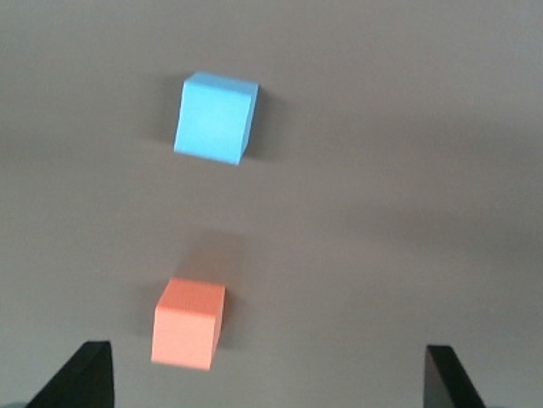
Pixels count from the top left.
Prompt: Printing this photo line by line beginning at the top, would the orange block at (188, 312) start printing earlier than the blue block at (218, 105)?
Response: no

Prompt: If this photo were rotated 180 degrees, would the orange block at (188, 312) end up left of centre?
Response: no

Prompt: Suppose the image is cut in two down the middle and only the right piece is saved. Is the orange block at (188, 312) in the saved piece?
Response: no

